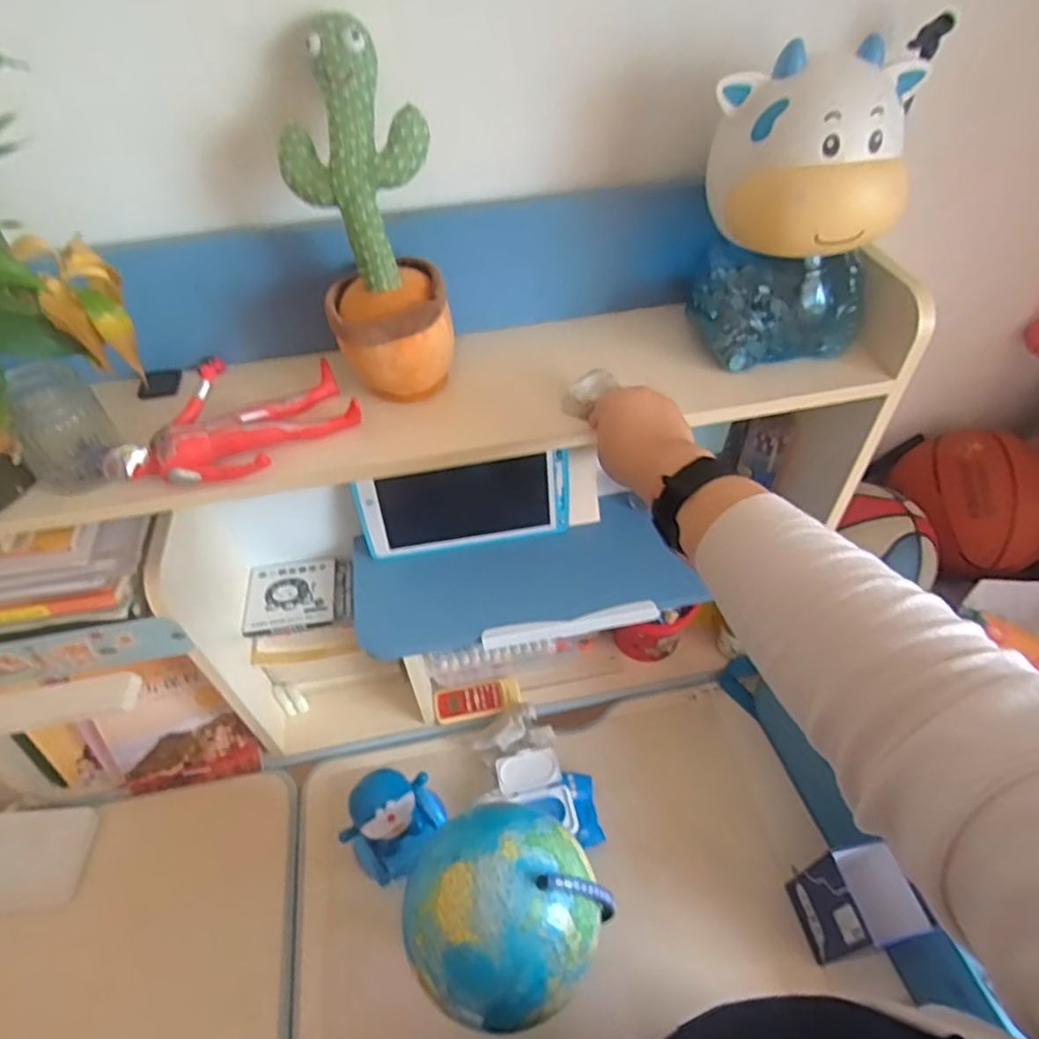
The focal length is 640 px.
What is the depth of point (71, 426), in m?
0.518
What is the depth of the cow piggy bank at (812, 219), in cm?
59.5
